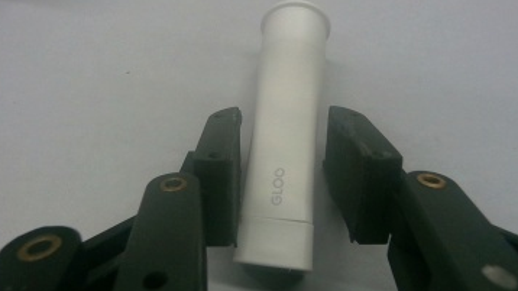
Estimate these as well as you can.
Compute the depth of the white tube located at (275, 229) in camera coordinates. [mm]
About 81 mm from the camera.

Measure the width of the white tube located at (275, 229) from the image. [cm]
It's about 1.7 cm across.

